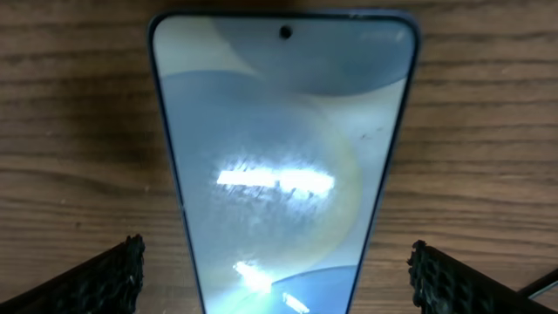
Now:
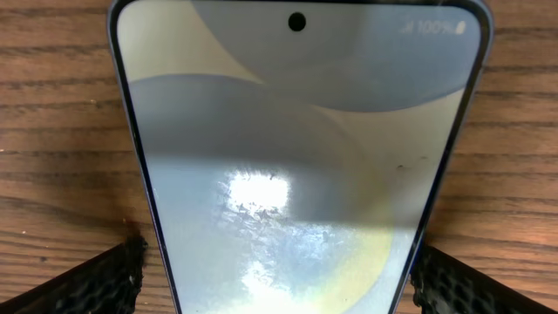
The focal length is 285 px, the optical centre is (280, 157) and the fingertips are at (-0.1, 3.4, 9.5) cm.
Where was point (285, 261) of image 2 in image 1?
[279, 220]
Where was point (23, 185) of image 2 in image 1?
[64, 162]
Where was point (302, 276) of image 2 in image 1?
[293, 229]
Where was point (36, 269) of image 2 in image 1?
[71, 234]
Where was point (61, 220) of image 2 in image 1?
[95, 190]
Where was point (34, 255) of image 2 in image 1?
[71, 221]
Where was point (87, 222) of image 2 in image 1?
[117, 192]
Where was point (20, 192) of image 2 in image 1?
[61, 168]
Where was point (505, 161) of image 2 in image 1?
[442, 133]
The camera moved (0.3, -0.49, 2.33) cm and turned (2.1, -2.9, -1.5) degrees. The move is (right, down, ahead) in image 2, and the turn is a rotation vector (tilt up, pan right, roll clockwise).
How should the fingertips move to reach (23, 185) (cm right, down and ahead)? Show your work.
Same point in image 1: (64, 162)
Lens distortion: small
Without the rotation = (64, 162) rotated by (-2.1, 2.9, 1.5) degrees = (86, 167)
Parallax in x = 86 - 23 = 63 px
Pixels from centre = 86 - 280 = -194 px
Depth = (focal length * move right - pixels from centre * move ahead) / parallax = (285 * 0.3 - (-194) * 2.33) / 63 = (85.5 - (-452.02)) / 63 = 537.52 / 63 = 8.5 cm
Right of the camera = (x - centre x) * depth / focal length = (23 - 280) * 8.5 / 285 = -7.7 cm
Down from the camera = (y - centre y) * depth / focal length = (185 - 157) * 8.5 / 285 = 0.8 cm
From the fingertips = (right, down, depth) - fingertips = (-7.7, 0.8, 8.5) - (-0.1, 3.4, 9.5) = (-7.6, -2.6, -1.0) cm
Would closing now pinch that exact spot? no
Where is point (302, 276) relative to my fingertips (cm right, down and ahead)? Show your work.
Same point in image 1: (293, 229)
Lens distortion: small
Without the rotation = (293, 229) rotated by (-2.1, 2.9, 1.5) degrees = (306, 241)
Parallax in y = 241 - 276 = -35 px
Pixels from centre = 241 - 157 = 84 px
Depth = (focal length * move down - pixels from centre * move ahead) / parallax = (285 * (-0.49) - 84 * 2.33) / (-35) = (-139.65 - 195.72) / (-35) = -335.37 / (-35) = 9.6 cm
Right of the camera = (x - centre x) * depth / focal length = (302 - 280) * 9.6 / 285 = 0.7 cm
Down from the camera = (y - centre y) * depth / focal length = (276 - 157) * 9.6 / 285 = 4.0 cm
From the fingertips = (right, down, depth) - fingertips = (0.7, 4.0, 9.6) - (-0.1, 3.4, 9.5) = (0.8, 0.6, 0.1) cm
Would closing now pinch that exact spot? yes
